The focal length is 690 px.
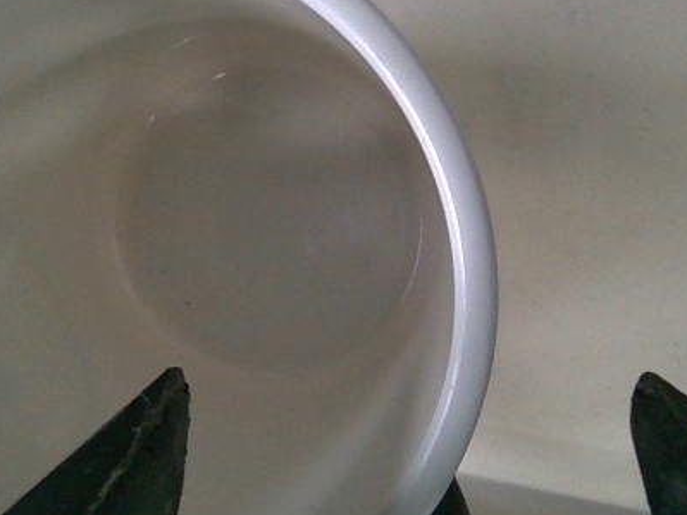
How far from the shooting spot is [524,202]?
16.1 cm

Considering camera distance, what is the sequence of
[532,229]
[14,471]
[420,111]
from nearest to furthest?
[420,111] < [14,471] < [532,229]

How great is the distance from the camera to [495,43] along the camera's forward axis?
0.517ft

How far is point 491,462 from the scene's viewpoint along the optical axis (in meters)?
0.17

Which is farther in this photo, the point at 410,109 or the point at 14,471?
the point at 14,471

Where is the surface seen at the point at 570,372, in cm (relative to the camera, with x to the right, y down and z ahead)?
(5.5, 2.8, 16.5)

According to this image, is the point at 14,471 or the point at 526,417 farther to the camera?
the point at 526,417

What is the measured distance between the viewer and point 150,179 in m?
0.17

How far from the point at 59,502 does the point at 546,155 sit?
0.13m

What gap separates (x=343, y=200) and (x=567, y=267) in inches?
2.19

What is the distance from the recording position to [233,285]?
17.1 centimetres

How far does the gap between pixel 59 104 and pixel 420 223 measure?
0.272 ft

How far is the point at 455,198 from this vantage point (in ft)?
0.26

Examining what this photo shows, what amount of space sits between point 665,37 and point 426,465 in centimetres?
12.0

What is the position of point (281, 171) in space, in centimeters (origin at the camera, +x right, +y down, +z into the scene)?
(-1.5, -2.1, 16.7)

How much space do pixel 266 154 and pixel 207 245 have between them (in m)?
0.03

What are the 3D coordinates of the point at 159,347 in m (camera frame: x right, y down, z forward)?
(-0.045, 0.022, 0.168)

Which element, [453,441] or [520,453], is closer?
[453,441]

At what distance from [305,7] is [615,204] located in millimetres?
104

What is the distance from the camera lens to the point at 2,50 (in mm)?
104

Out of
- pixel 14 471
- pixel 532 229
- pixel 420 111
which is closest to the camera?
pixel 420 111

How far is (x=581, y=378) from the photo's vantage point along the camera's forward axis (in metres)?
0.17

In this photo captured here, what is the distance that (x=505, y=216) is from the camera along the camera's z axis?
6.38 inches
